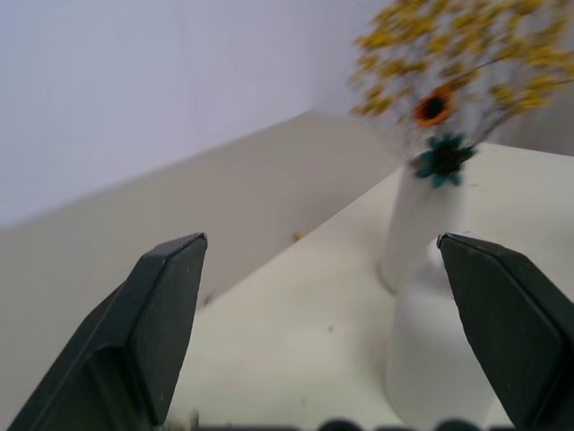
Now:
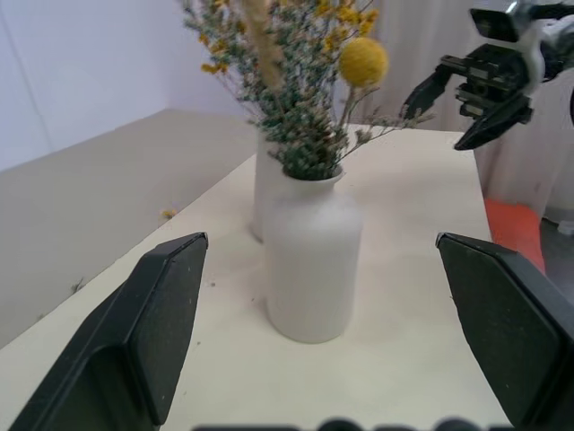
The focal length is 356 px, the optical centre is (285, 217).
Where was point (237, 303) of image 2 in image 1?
[352, 360]
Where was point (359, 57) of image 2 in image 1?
moved
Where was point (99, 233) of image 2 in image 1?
[233, 246]
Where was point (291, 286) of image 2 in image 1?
[416, 376]
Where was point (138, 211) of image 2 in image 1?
[270, 227]
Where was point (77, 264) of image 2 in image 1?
[212, 275]
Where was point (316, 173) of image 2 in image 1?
hidden
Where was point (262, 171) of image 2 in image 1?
[400, 221]
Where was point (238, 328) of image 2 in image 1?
[350, 390]
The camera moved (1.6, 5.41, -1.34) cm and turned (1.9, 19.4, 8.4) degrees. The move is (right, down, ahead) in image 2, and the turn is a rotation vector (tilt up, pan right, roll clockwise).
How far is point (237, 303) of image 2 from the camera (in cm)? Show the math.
In image 1: (352, 360)
Lens distortion: small
Corrected for the turn = (352, 360) rotated by (-1.9, -19.4, -8.4) degrees = (252, 369)
Shift in y = 369 - 303 = 66 px
Pixels from centre = 369 - 217 = 152 px
Depth = (focal length * move down - pixels from centre * move ahead) / shift = (356 * 5.41 - 152 * (-1.34)) / 66 = (1925.96 - (-203.68)) / 66 = 2129.64 / 66 = 32.3 cm
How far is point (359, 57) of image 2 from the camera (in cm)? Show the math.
In image 1: it moved, so can't triangulate
Depth by eye: about 19.3 cm
